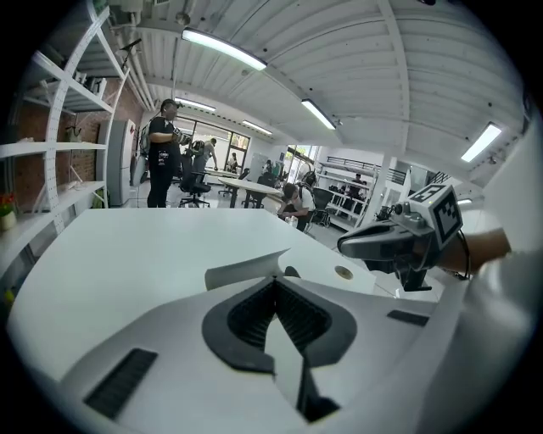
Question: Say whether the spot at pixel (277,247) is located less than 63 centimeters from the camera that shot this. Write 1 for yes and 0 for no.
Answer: 1

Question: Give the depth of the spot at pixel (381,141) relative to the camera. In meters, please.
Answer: It's about 2.710 meters away.

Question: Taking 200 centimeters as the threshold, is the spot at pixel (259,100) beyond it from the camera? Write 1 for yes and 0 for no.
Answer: 1

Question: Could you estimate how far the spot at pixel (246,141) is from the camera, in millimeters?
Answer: About 5288 millimeters.

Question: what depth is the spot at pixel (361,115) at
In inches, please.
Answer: I'd estimate 82.3 inches.

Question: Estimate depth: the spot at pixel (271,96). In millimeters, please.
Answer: Its depth is about 2408 millimeters.

